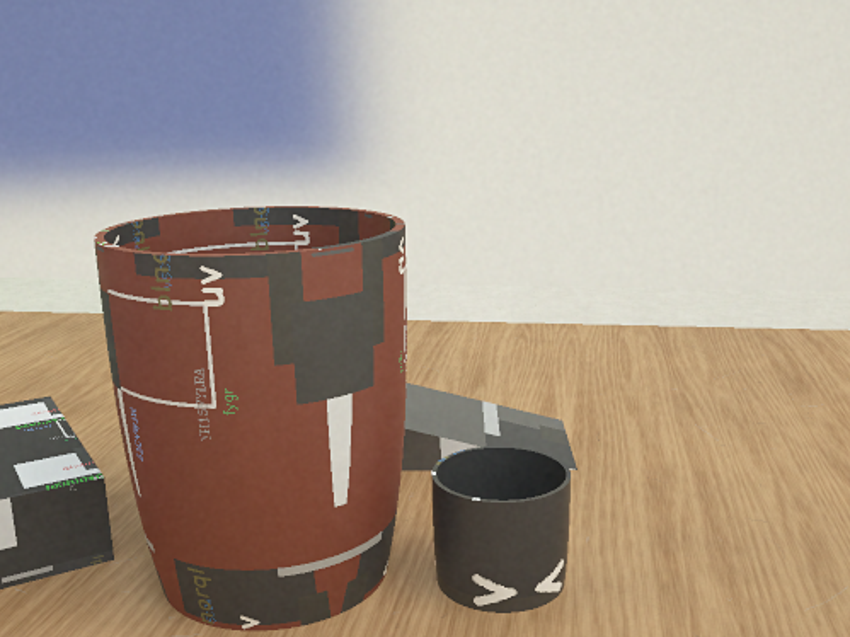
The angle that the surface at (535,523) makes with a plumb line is 0 deg.
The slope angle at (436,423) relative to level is 15 deg.
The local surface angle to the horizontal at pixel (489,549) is 89 deg.
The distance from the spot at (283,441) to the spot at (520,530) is 2.5 inches.
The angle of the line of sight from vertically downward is 75 deg.
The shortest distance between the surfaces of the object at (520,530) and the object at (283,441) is 0.3 inches.
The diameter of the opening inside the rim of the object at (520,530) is 1.3 inches.
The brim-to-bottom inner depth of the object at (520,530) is 0.9 inches.
